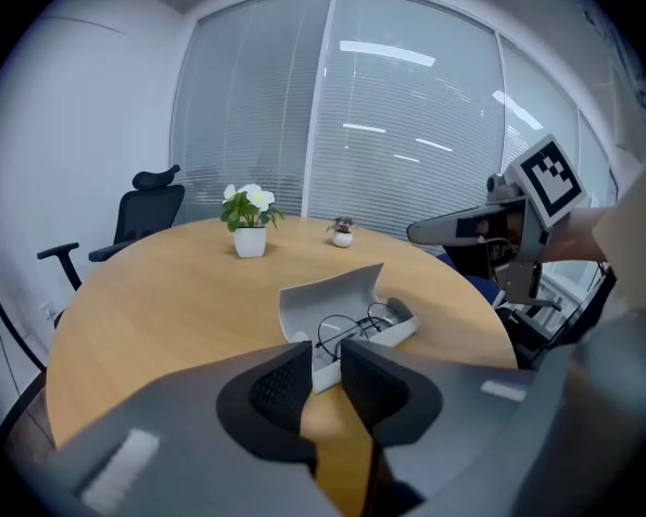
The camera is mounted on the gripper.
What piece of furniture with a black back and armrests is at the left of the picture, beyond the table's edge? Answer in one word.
Chair
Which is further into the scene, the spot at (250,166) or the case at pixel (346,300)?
Farther: the spot at (250,166)
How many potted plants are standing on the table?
Two potted plants
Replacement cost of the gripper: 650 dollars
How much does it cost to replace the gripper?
Replacing the gripper costs 650 dollars.
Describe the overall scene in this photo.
A gripper with black fingertips reaches over a round, light wood table, where an open white case holds a pair of glasses. Some greenery in white pots stands farther back, and large windows with blinds line the room. On the right, an arm is beside another gripper device carrying a black-and-white square marker.
